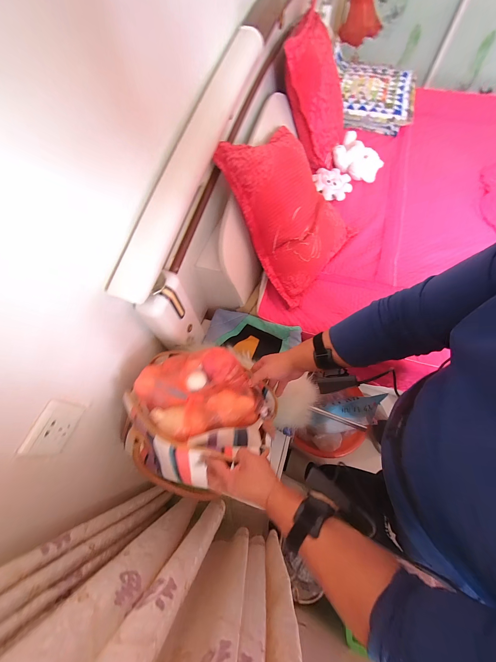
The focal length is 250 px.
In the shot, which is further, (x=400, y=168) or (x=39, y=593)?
(x=400, y=168)

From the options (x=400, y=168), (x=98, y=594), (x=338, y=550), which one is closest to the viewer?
(x=338, y=550)

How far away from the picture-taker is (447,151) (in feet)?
4.21

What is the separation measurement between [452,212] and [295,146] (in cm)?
79.0

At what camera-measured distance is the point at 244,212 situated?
684mm

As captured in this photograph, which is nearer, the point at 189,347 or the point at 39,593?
the point at 39,593

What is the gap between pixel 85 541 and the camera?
48.5cm

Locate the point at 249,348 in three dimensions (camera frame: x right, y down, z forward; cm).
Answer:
(0.5, 5.3, 76.3)

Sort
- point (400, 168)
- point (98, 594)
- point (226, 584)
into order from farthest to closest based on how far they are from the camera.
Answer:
point (400, 168) → point (226, 584) → point (98, 594)

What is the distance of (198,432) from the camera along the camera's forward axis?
454mm

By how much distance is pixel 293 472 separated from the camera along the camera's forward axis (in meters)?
1.06

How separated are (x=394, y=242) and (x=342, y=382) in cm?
80.8

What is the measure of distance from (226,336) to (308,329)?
261mm

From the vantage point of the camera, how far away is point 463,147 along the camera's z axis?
1.29 meters

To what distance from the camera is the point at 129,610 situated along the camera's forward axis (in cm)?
35.7

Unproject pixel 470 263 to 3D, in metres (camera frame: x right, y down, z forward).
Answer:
(0.274, -0.083, 0.303)

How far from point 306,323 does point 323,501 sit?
1.603ft

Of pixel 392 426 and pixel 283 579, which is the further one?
pixel 283 579

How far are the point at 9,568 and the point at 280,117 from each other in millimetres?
1358

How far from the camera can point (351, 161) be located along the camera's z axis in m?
1.08

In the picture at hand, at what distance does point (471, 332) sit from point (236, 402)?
37.7cm

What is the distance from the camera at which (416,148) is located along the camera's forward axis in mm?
1279

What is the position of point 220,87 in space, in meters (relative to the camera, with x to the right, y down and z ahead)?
(-0.087, -0.766, 0.776)
